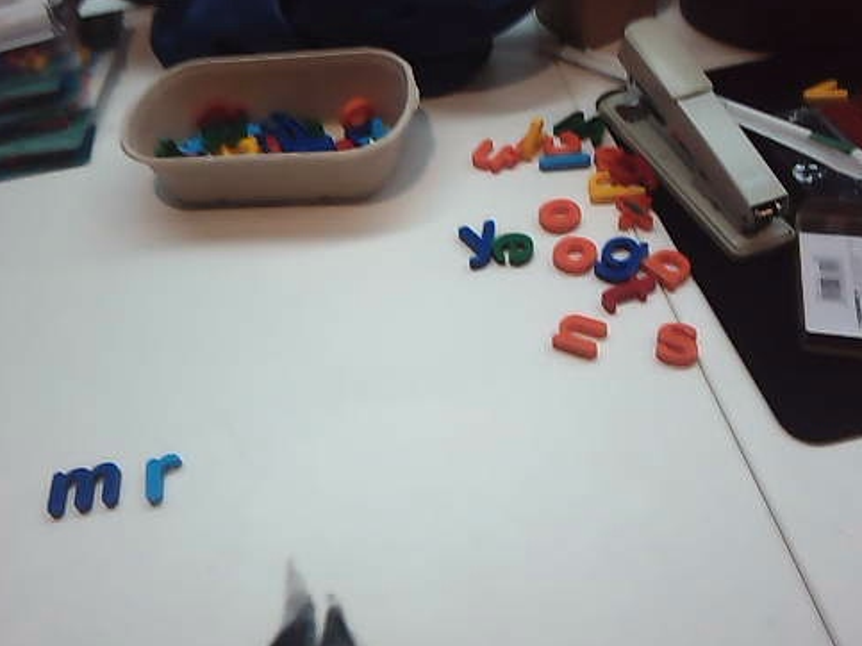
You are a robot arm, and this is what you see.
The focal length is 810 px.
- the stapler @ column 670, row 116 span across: 5cm
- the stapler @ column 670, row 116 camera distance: 47cm
